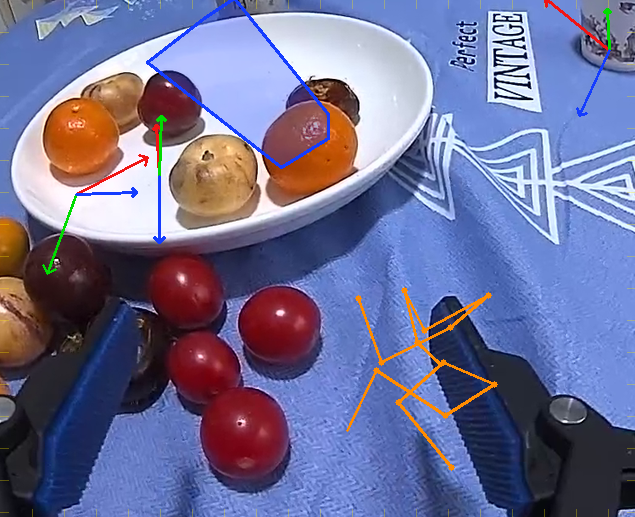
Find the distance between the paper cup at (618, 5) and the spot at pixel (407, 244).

About 236 millimetres.

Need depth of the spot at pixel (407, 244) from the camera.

About 235 millimetres.

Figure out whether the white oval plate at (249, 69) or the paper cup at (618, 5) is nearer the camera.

The paper cup.

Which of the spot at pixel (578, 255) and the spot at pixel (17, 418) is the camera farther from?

The spot at pixel (578, 255).

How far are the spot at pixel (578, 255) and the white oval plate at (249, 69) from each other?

About 270 millimetres.

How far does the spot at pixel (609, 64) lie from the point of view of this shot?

About 322 millimetres.

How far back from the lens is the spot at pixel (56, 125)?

About 272 millimetres.

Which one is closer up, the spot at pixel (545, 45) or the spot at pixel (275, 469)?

The spot at pixel (275, 469).

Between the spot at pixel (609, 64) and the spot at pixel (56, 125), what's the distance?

About 380 millimetres.

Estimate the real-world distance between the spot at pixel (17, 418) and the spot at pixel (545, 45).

About 412 millimetres.

